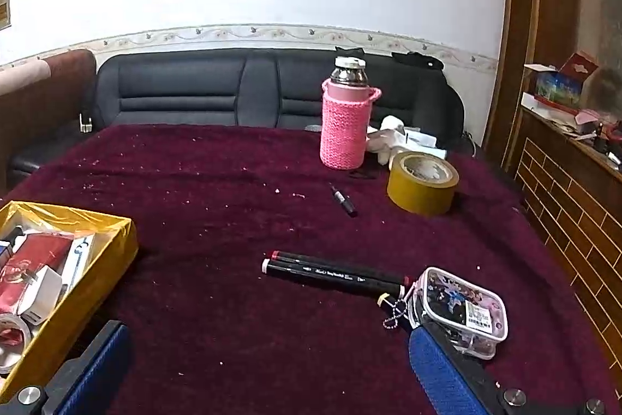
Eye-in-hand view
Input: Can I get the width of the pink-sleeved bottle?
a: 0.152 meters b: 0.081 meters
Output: b
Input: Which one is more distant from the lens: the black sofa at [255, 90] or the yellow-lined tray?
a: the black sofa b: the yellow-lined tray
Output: a
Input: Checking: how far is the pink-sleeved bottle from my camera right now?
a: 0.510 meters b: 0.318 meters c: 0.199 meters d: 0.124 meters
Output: a
